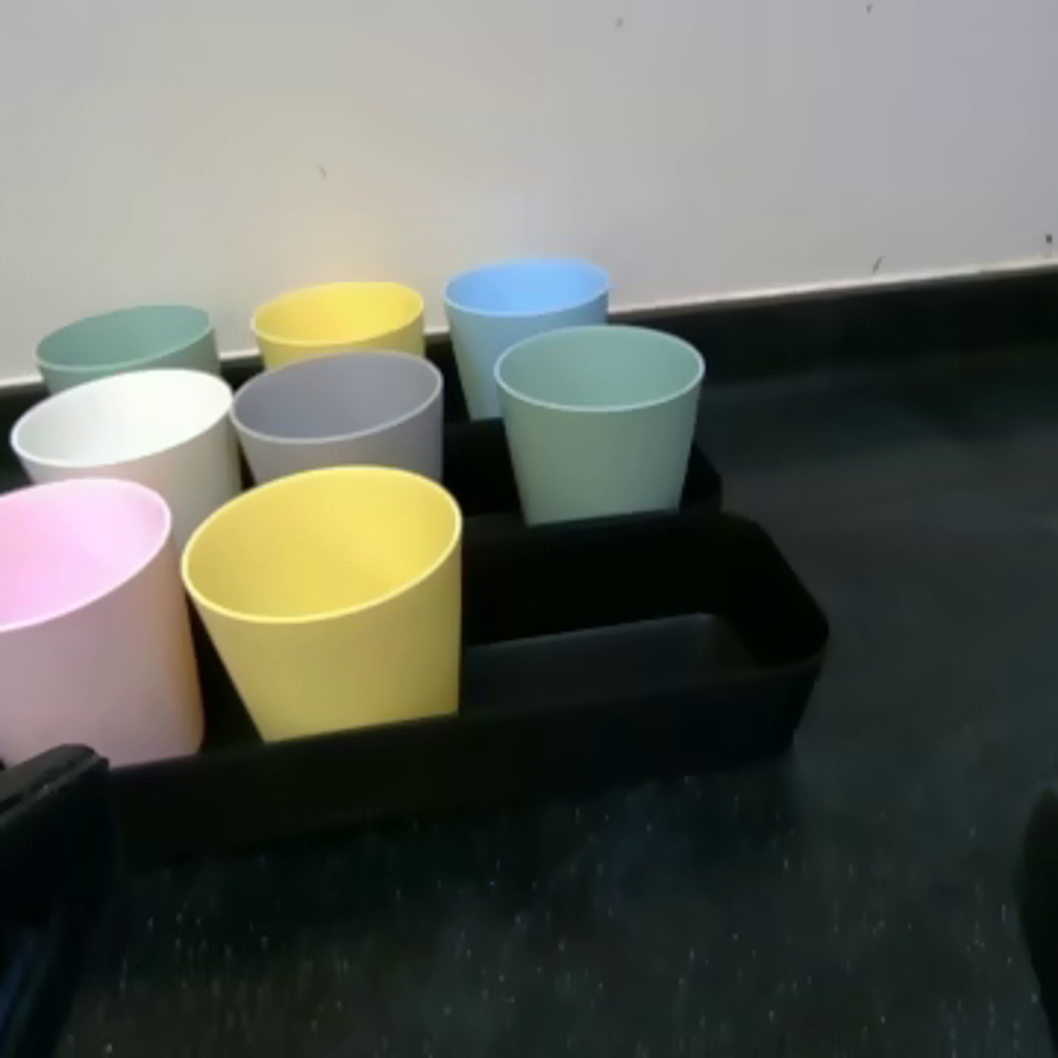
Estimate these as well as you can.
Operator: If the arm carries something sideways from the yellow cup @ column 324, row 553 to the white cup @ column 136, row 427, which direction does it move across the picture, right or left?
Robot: left
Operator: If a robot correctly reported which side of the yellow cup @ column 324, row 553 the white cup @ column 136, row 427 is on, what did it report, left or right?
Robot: left
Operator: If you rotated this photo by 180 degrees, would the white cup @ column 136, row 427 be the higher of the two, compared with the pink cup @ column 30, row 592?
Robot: no
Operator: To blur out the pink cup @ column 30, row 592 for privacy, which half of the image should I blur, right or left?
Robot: left
